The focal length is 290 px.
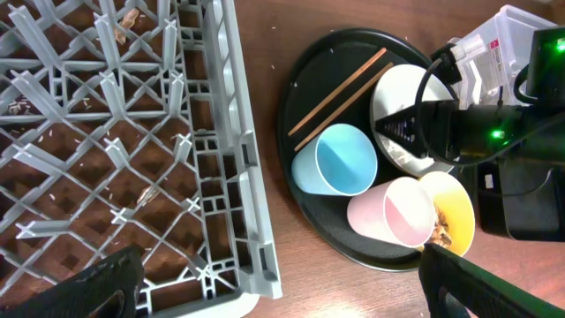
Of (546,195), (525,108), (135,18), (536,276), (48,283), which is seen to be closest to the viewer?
(48,283)

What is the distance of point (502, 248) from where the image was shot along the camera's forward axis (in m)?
0.49

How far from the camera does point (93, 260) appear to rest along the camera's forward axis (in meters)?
0.26

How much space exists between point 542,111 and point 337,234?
0.25 metres

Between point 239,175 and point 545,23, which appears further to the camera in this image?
point 545,23

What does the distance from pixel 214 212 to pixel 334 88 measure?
0.805 feet

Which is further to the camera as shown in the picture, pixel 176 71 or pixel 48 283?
pixel 176 71

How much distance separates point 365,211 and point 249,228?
14.6cm

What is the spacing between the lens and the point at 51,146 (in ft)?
0.90

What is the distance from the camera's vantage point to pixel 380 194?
321 mm

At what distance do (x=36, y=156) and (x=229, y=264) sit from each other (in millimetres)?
199

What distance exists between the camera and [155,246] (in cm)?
28.0

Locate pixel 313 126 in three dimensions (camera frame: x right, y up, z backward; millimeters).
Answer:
(42, 45, -394)

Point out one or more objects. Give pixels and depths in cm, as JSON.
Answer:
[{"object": "rack floor", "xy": [126, 66], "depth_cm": 30.4}]

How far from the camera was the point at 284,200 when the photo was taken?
0.36 meters

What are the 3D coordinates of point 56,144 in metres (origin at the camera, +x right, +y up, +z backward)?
(-0.220, 0.015, -0.274)

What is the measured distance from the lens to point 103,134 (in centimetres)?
29.1

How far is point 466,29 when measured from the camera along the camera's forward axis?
23.48 inches
